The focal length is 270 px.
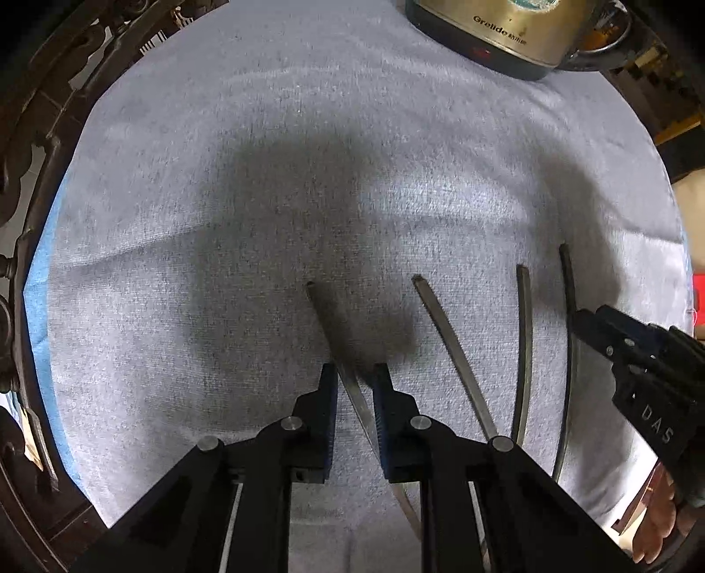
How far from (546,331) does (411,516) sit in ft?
0.41

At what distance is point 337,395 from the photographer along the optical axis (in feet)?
0.36

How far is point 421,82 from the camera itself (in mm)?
115

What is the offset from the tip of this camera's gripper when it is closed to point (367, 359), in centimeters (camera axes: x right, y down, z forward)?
(0.7, -1.1, -2.0)

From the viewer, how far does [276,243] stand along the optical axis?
110mm

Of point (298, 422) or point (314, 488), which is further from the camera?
point (314, 488)

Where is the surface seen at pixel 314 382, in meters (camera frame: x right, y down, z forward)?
(-0.016, 0.033, 0.110)

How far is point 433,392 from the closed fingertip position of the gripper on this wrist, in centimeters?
4.1

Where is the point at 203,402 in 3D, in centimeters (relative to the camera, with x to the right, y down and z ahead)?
(-6.9, 4.6, 10.6)

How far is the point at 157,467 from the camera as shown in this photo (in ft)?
0.34

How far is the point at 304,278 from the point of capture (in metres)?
0.11

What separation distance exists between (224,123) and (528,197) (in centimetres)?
16.9

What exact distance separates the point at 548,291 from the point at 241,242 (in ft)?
0.50

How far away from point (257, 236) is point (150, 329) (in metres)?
0.07

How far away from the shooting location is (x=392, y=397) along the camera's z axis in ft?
0.30

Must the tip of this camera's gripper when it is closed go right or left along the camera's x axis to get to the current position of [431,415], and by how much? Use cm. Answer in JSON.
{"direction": "right", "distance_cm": 3.6}

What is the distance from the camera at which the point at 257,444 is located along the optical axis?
0.07m

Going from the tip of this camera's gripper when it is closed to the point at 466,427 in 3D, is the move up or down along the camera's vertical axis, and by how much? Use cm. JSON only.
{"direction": "down", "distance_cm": 2.6}

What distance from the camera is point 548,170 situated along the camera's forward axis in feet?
0.39

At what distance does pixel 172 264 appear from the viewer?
4.20 inches

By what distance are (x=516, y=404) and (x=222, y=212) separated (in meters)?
0.17

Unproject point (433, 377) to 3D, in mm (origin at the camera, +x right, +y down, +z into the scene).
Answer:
(36, 33, 112)

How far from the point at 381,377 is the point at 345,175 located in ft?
0.29

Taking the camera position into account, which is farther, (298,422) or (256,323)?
(256,323)
